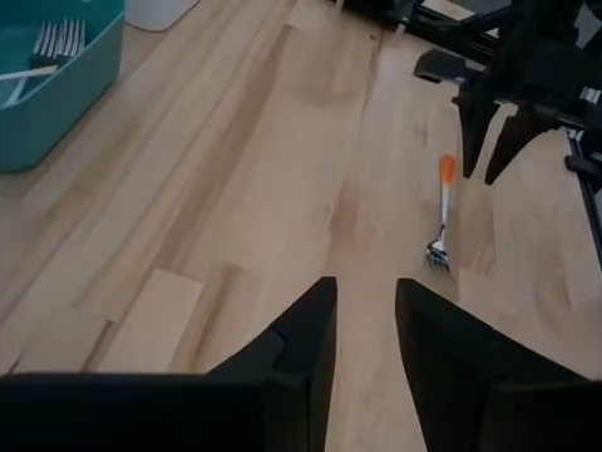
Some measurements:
which is deeper the orange handle @ column 445, row 170 or the point at column 543, row 121 -> orange handle @ column 445, row 170
If I drew a straight line from the orange handle @ column 445, row 170 to the point at column 513, row 127, how long would it be? (in inches) No need to be exact. Leave out the unit. -> 5
What's the depth to the point at column 112, row 235? (in inches) No need to be exact. Leave out the unit. -> 14
Find the distance between the point at column 52, row 280 and the camera. (in inches) No need to be exact. Leave out the unit. -> 12
What is the depth value of the point at column 24, row 315? (in inches) No need to be exact. Leave out the unit. -> 12
How far does the point at column 543, row 121 sit from the point at column 226, row 323? (in inches) No need to be exact. Leave out the unit. -> 13
